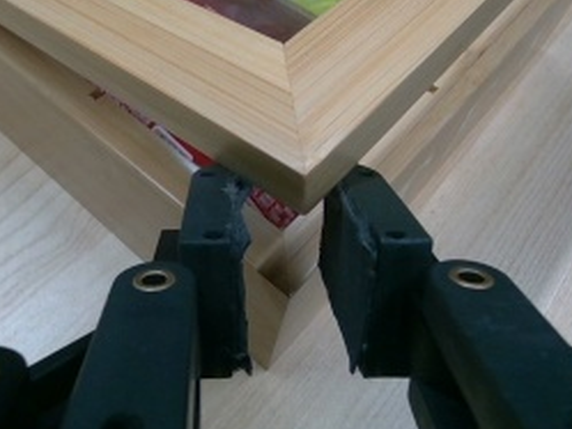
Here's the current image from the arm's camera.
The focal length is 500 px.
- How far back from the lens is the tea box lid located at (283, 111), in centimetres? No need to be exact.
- 9 centimetres.
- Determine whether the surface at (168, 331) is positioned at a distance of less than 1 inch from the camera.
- No.
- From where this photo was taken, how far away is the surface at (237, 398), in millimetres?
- 172 millimetres.
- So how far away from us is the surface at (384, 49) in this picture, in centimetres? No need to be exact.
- 10 centimetres.
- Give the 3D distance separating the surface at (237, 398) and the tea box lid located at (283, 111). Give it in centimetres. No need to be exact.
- 12 centimetres.
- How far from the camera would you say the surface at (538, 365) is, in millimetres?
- 60 millimetres.
